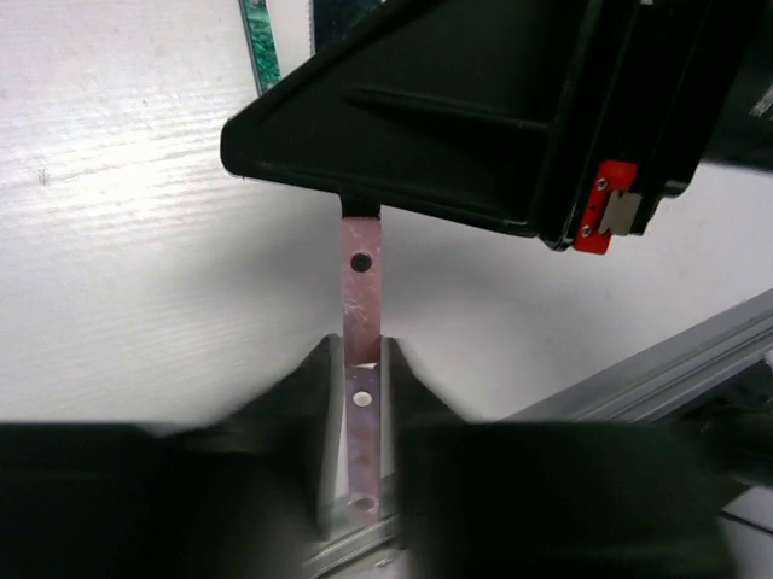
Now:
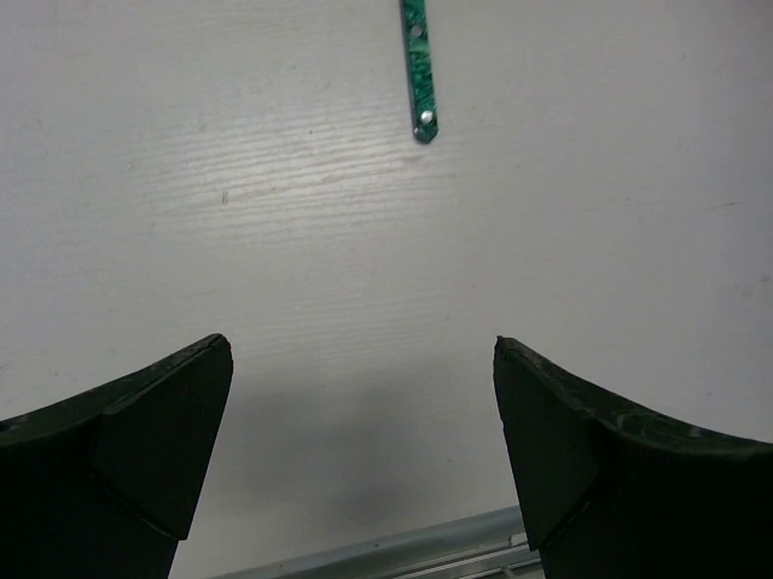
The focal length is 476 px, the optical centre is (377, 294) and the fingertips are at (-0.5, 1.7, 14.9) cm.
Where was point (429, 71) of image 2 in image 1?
[271, 41]
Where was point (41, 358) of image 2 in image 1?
out of view
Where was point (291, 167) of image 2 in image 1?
[124, 141]
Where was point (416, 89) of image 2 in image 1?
[258, 60]
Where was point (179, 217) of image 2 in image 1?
out of view
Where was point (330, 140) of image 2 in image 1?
[168, 112]
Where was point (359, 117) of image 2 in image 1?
[199, 88]
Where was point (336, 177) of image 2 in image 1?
[179, 152]
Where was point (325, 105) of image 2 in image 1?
[159, 73]
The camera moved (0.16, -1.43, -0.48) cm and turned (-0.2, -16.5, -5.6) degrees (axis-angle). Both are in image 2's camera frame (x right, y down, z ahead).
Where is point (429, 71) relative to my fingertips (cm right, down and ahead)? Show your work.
Same point in image 1: (271, 41)
Lens distortion: small
Corrected for the turn = (271, 41) rotated by (0.2, 16.5, 5.6) degrees = (434, 40)
Parallax in y = 40 − 71 = -31 px
Pixels from centre = 40 − 294 = -254 px
Depth = (focal length × move down − pixels from centre × move ahead) ÷ parallax = (476 × (-1.43) − (-254) × (-0.48)) ÷ (-31) = (-680.68 − 121.92) ÷ (-31) = -802.6 ÷ (-31) = 25.9 cm
Right of the camera = (x − centre x) × depth ÷ focal length = (429 − 377) × 25.9 ÷ 476 = 2.8 cm
Down from the camera = (y − centre y) × depth ÷ focal length = (71 − 294) × 25.9 ÷ 476 = -12.1 cm
From the fingertips = (right, down, depth) − fingertips = (2.8, -12.1, 25.9) − (-0.5, 1.7, 14.9) = (3.3, -13.8, 11.0) cm
If I closed now, would that point be between the fingertips? no
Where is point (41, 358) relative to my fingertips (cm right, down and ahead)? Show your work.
Same point in image 1: out of view, so can't triangulate
Estimated depth ≈ 23.9 cm
Right of the camera ≈ -17.1 cm
Down from the camera ≈ 3.3 cm
From the fingertips = (right, down, depth) − fingertips = (-17.1, 3.3, 23.9) − (-0.5, 1.7, 14.9) = (-16.6, 1.6, 9.0) cm
If I closed now, would that point be between the fingertips? no
